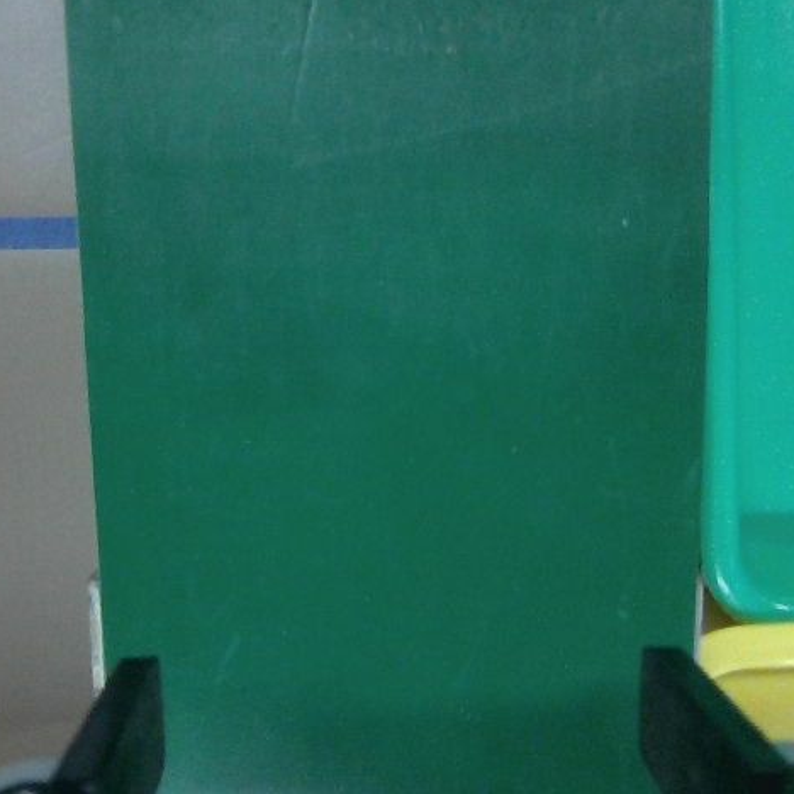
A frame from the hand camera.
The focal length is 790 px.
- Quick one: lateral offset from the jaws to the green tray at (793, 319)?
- 5.5 in to the right
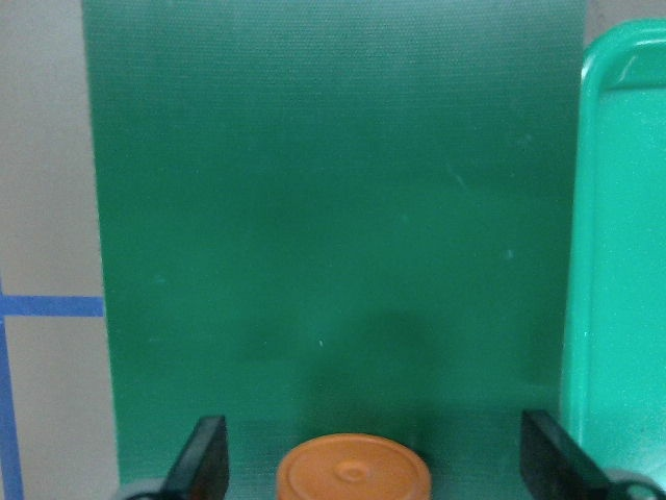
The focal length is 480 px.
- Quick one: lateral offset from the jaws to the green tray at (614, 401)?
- 4.8 in to the right
